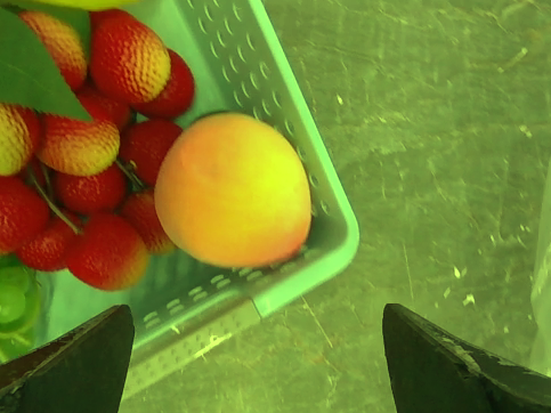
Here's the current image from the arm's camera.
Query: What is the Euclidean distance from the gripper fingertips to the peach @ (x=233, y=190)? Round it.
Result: 0.07 meters.
